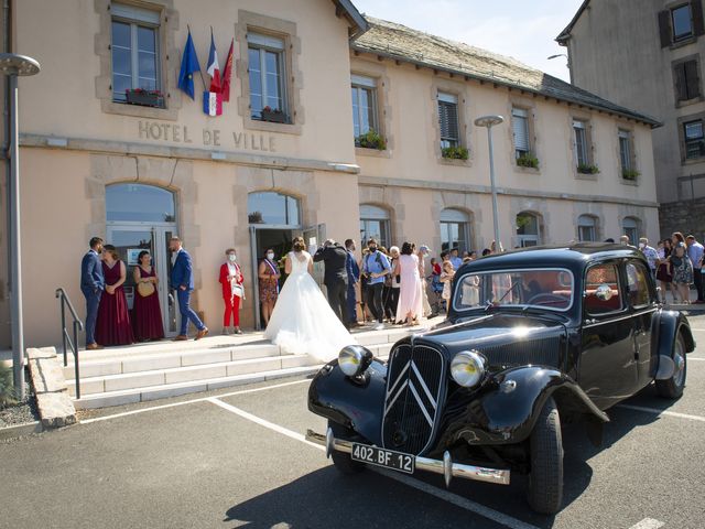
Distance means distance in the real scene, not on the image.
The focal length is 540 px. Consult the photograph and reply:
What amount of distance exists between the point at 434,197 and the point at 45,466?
11.5 metres

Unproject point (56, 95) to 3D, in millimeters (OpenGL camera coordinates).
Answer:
(-4874, 2786, -8961)

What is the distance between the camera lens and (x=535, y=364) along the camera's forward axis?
3688 mm

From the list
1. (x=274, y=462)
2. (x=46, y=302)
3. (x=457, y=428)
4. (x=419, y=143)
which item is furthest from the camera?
(x=419, y=143)

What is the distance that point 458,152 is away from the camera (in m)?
14.9

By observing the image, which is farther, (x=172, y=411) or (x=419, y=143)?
(x=419, y=143)

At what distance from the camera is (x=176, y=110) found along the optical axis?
10039 millimetres

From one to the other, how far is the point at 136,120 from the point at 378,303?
222 inches

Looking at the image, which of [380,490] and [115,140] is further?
[115,140]

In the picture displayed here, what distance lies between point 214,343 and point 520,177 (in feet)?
37.2

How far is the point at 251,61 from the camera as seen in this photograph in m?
11.3

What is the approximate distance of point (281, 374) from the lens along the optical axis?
745 cm

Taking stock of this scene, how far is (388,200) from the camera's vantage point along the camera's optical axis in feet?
44.0

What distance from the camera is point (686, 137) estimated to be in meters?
22.7

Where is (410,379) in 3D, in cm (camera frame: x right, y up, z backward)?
(36, -71, -337)

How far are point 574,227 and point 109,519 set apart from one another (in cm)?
1708

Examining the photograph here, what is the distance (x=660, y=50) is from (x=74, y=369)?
83.9 ft

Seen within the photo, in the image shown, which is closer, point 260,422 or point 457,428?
point 457,428

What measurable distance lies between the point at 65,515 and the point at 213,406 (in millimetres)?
2663

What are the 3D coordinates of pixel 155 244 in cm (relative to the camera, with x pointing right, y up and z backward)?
(-355, 37, -983)

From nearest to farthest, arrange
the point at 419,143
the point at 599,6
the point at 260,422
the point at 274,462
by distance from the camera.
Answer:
the point at 274,462
the point at 260,422
the point at 419,143
the point at 599,6

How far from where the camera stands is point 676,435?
13.9 ft

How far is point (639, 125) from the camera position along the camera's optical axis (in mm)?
20594
